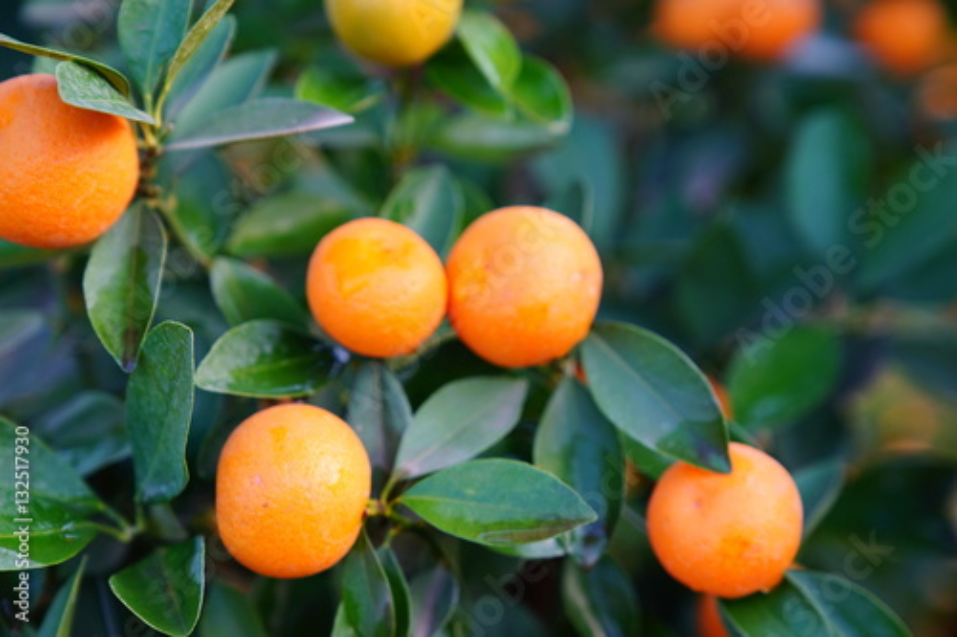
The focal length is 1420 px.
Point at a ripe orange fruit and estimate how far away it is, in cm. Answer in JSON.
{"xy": [291, 490], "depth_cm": 30.2}
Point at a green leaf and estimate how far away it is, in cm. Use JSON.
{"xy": [498, 504], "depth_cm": 31.7}
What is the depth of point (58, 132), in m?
0.307
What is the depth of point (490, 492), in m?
0.319
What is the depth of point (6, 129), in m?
0.305
